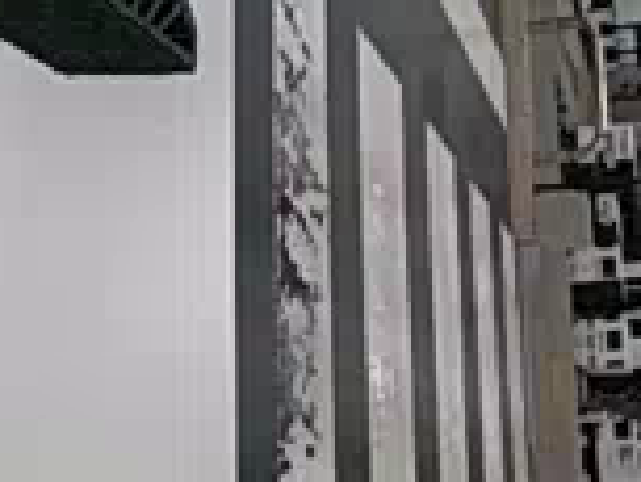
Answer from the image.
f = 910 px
Q: How far away from the viewer does the spot at pixel [429, 211] sit?
[A] 27.3 ft
[B] 13.9 ft
A: B
Q: How far away from the viewer does the spot at pixel [529, 56] sit?
[A] 15.5 ft
[B] 23.2 ft
A: B
Q: How far away from the viewer does the spot at pixel [471, 228] sit?
[A] 5.7 ft
[B] 9.8 ft
[C] 16.8 ft
A: C
Q: How far away from the viewer does the spot at pixel [341, 266] sit?
[A] 10.1 ft
[B] 5.4 ft
A: A
